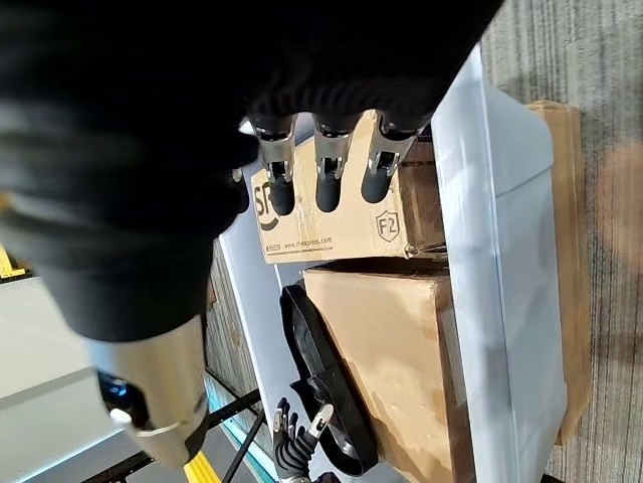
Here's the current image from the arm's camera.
[request] How much distance separates the camera from the spot at pixel column 593, row 407?
[reply] Approximately 0.558 meters.
[request] Which lies at a shorter distance from the camera: the spot at pixel column 279, row 183 or the spot at pixel column 574, row 423?
[reply] The spot at pixel column 279, row 183.
[request] Distance from the spot at pixel column 519, row 215 to the spot at pixel column 279, row 183?
[reply] Approximately 0.274 meters.
[request] Estimate how far from the lens the spot at pixel column 543, row 25 is.
[reply] Approximately 0.462 meters.
